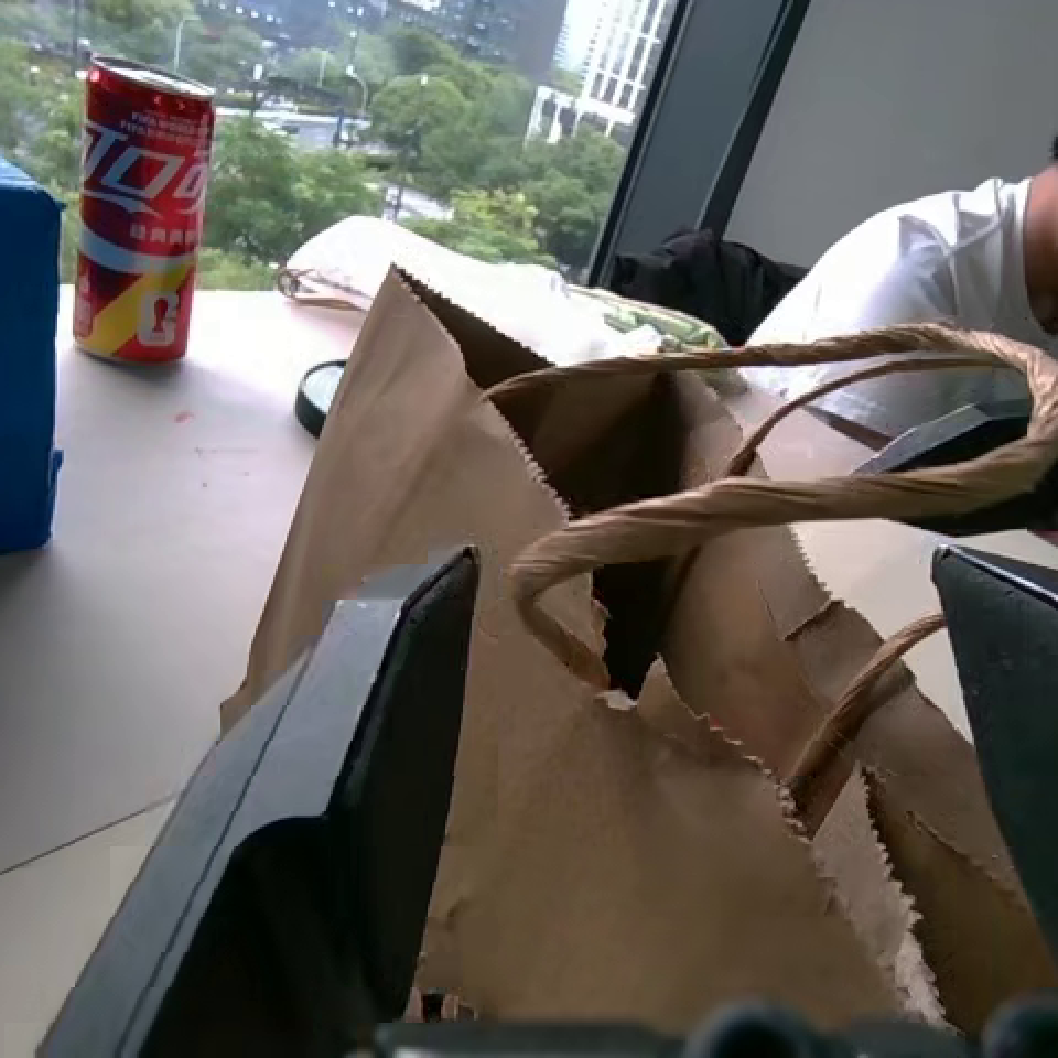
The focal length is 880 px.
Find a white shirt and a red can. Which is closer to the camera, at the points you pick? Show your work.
White shirt: pixel (937, 274), depth ≈ 88.3 cm
Red can: pixel (139, 210), depth ≈ 41.6 cm
Compare the depths: 41.6 < 88.3
Closer: red can
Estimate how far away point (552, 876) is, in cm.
13.0
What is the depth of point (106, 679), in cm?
27.1
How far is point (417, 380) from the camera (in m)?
0.187
